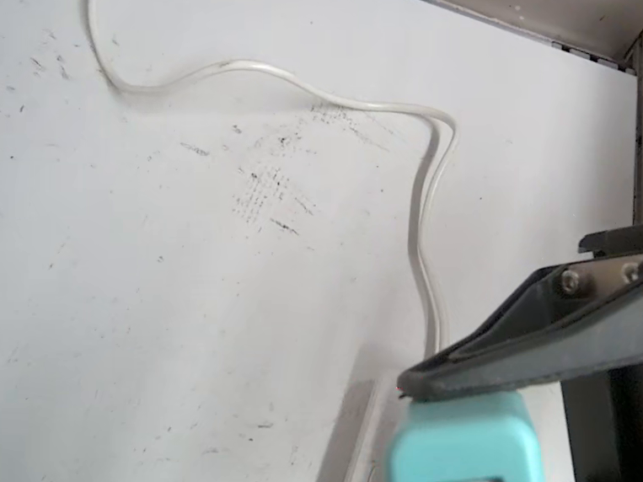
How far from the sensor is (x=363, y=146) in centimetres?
44.1

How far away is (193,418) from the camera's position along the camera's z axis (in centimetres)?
34.4

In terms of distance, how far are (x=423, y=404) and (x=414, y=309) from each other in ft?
0.91

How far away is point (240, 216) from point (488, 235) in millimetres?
180

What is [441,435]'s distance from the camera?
0.290 feet

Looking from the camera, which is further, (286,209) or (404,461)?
(286,209)

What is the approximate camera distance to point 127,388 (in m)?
0.35

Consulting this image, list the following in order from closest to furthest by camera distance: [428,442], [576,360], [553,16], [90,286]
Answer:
[428,442]
[576,360]
[90,286]
[553,16]

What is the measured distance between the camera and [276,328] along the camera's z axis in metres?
0.37

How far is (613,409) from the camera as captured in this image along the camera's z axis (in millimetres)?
156

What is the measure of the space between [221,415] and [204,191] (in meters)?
0.15

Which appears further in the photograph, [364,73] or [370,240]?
[364,73]

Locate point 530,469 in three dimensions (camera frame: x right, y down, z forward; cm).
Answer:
(3.3, 3.3, 8.4)

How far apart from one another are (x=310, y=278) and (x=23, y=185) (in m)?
0.20

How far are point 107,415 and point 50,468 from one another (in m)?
0.04

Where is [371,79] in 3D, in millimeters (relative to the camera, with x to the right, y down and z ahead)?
(44, -125, 472)

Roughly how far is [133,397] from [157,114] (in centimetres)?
19.5

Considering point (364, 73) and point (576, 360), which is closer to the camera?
point (576, 360)

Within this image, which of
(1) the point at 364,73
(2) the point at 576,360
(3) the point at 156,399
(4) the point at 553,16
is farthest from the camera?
(4) the point at 553,16

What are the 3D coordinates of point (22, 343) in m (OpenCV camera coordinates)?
(-0.171, 0.056, 0.360)

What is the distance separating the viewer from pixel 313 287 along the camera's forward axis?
1.265 feet

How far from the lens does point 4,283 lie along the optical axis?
0.38 meters

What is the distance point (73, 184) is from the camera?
1.341 feet
